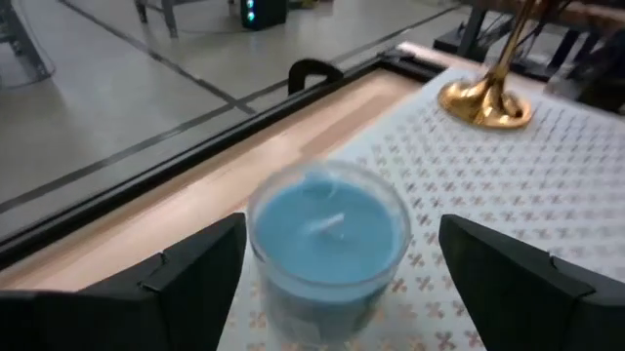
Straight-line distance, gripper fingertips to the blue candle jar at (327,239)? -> 11 mm
